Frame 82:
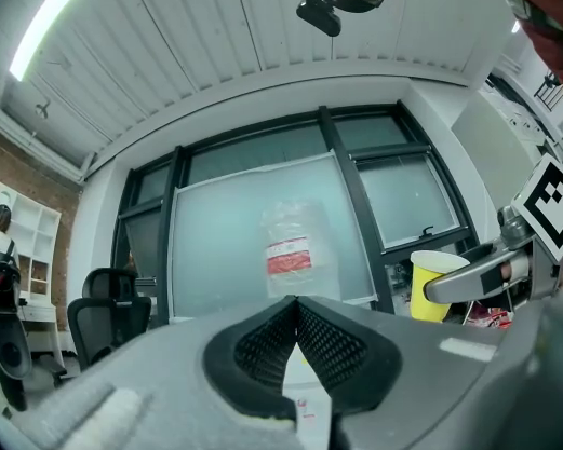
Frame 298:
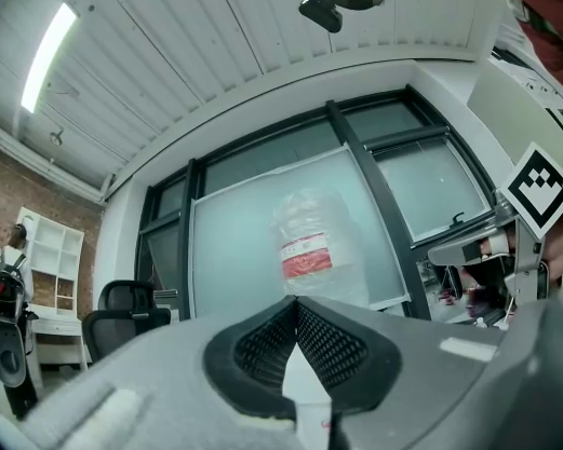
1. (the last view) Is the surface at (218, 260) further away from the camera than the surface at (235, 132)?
no
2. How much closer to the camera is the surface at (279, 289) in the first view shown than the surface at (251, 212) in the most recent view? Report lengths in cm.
85.1 cm
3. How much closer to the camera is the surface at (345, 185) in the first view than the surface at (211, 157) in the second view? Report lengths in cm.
55.2 cm
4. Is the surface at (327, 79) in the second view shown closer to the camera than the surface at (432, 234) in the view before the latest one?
no
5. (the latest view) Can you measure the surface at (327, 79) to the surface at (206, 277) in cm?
about 205.2 cm
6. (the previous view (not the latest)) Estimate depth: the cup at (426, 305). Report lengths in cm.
about 13.5 cm
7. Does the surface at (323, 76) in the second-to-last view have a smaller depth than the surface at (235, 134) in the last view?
yes
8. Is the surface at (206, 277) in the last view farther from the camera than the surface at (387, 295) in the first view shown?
yes
